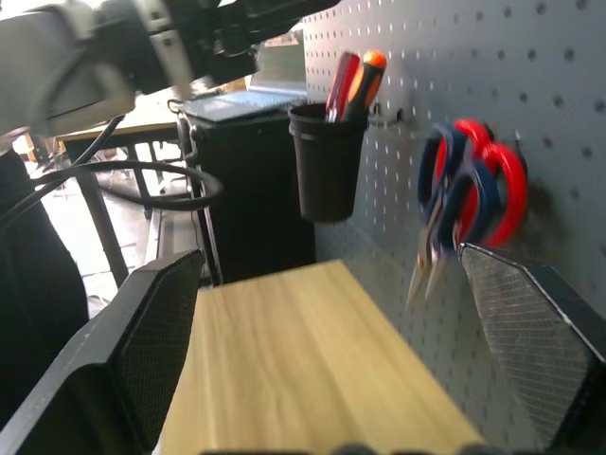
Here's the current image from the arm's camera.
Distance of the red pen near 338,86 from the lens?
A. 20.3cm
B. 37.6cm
B
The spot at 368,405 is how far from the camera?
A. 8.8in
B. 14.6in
B
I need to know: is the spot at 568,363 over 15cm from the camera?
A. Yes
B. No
B
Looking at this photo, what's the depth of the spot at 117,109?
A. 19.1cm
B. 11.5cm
A
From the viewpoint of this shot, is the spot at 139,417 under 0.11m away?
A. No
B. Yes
B
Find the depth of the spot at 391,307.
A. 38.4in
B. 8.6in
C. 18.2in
C
